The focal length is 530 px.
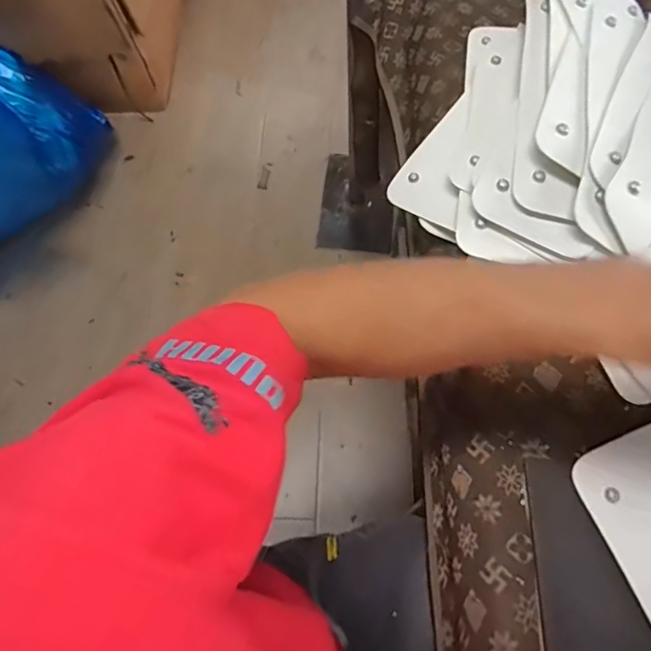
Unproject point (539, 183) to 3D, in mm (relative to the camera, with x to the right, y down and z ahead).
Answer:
(194, -130, 465)

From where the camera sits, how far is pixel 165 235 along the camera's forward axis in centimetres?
138.4

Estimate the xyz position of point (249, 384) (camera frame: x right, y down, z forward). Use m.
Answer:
(-0.038, 0.029, 0.272)

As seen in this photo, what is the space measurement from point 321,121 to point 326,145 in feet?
0.29

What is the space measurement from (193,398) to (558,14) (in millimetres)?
548

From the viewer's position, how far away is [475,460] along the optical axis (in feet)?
1.51

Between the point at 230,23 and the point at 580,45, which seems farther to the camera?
the point at 230,23

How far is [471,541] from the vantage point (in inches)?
17.76

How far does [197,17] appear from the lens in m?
1.68

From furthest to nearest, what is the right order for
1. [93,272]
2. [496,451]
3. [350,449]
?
1. [93,272]
2. [350,449]
3. [496,451]

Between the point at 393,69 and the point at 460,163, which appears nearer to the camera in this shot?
the point at 460,163

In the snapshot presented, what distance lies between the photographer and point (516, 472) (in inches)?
17.94

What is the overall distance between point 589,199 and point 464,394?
0.667ft

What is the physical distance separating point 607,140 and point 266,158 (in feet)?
3.82

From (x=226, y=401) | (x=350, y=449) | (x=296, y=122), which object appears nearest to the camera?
(x=226, y=401)

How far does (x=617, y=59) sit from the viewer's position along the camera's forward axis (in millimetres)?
510

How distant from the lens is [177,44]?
5.197ft

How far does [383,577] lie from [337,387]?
2.256ft

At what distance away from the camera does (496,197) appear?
47.4 cm

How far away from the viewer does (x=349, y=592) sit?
1.804 feet

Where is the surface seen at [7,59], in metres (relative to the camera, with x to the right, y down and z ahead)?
(-0.749, -0.630, 1.212)

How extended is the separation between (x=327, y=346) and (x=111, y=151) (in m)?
1.41

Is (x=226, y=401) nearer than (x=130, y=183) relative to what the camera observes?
Yes
